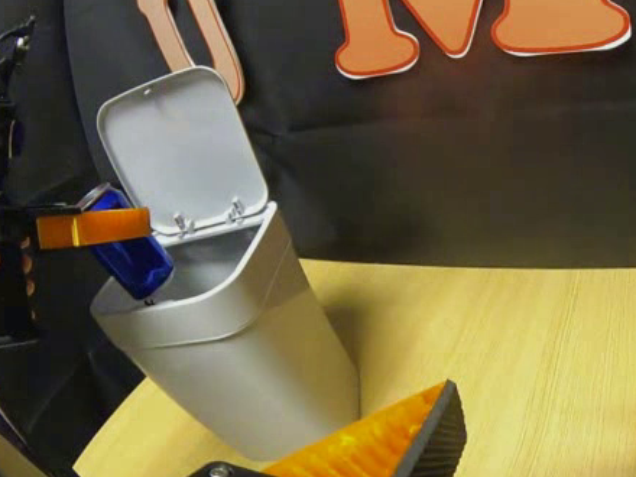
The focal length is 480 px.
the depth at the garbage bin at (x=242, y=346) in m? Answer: approx. 0.461 m
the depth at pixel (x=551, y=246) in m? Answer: approx. 0.646 m
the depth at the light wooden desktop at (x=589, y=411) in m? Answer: approx. 0.458 m
